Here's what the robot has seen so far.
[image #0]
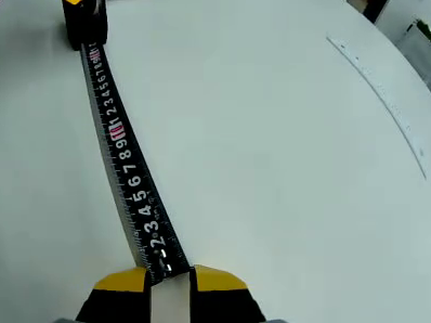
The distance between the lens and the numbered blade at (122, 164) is 14.4 centimeters.
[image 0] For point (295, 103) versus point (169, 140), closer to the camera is point (169, 140).
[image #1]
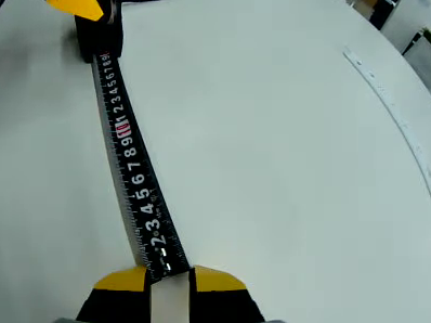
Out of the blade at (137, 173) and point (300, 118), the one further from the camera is point (300, 118).
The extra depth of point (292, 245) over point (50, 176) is 2.4 centimeters.
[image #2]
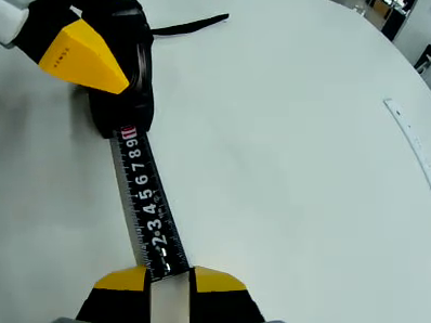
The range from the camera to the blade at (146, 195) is 13.5 centimeters.
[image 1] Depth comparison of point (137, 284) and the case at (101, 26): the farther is the case at (101, 26).
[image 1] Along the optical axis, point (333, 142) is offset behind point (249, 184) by 4.7 centimeters.
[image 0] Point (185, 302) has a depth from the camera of 11.8 centimeters.
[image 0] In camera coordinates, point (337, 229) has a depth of 16.8 centimeters.
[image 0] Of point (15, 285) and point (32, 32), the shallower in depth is point (15, 285).
